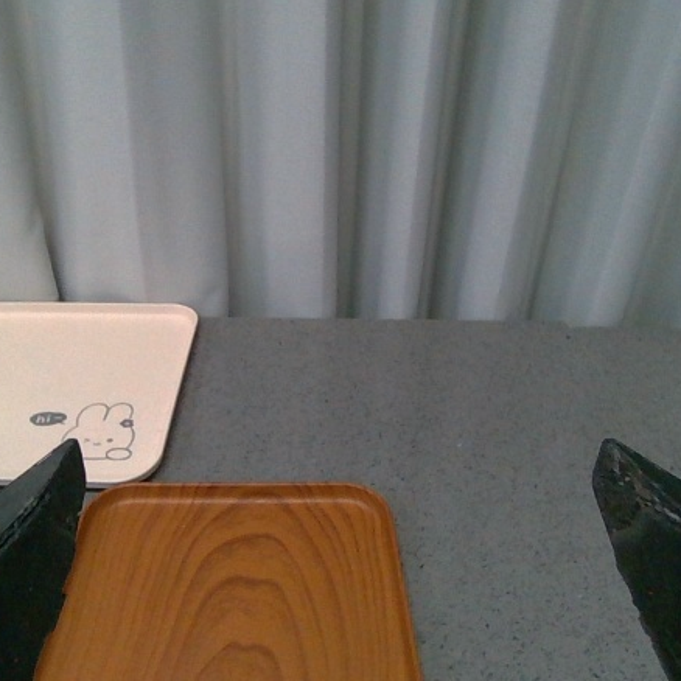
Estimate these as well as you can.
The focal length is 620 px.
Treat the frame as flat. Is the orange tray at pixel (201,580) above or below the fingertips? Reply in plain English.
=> The orange tray at pixel (201,580) appears below the fingertips in the frame.
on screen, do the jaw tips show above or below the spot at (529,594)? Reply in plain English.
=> The jaw tips appear above the spot at (529,594) in the shot.
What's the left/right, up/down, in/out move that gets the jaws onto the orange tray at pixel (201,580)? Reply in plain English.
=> In gripper coordinates, the offset from the fingertips to the orange tray at pixel (201,580) is 57 mm left, 279 mm down and 184 mm forward.
